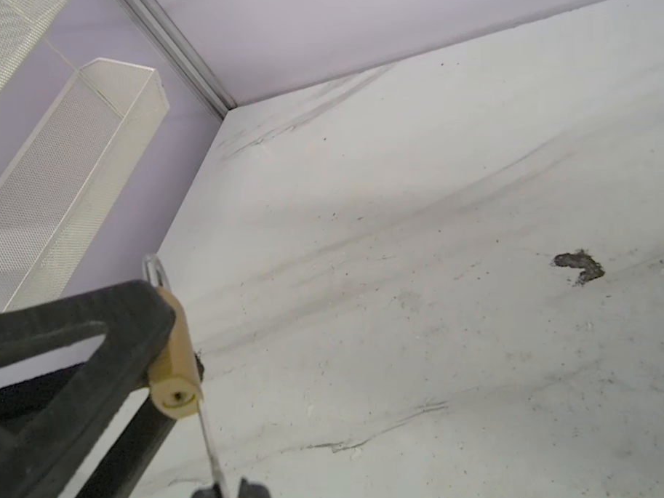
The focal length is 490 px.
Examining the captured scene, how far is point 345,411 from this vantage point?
41.5 cm

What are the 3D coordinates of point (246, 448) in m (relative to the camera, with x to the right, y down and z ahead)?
(-0.080, 0.168, 0.439)

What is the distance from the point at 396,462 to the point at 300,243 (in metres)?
0.24

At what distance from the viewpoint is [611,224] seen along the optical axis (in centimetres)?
39.9

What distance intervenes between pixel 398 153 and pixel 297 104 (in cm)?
22.3

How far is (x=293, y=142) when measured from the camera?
662mm

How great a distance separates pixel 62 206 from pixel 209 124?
12.59 inches

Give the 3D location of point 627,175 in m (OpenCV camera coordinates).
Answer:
(0.209, -0.052, 0.414)

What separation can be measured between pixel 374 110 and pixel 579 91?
0.685 feet

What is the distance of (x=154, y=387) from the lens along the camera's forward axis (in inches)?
4.33

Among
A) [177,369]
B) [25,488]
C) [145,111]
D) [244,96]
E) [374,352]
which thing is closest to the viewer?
[25,488]

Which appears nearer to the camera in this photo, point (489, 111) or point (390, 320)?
point (390, 320)

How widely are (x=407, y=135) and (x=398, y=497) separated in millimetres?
339

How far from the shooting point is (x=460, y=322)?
1.350 ft

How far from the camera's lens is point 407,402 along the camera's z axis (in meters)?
0.40

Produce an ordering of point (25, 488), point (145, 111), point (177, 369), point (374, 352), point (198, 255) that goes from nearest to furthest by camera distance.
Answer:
point (25, 488), point (177, 369), point (374, 352), point (145, 111), point (198, 255)

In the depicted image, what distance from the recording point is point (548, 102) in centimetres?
48.6

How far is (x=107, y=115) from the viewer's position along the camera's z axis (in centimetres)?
62.3

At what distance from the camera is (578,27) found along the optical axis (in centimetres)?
51.8

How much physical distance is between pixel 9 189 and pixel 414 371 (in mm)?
495

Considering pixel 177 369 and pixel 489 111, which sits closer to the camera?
pixel 177 369

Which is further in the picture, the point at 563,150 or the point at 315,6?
the point at 315,6

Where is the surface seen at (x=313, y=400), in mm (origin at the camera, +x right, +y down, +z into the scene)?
(-19, 122, 433)
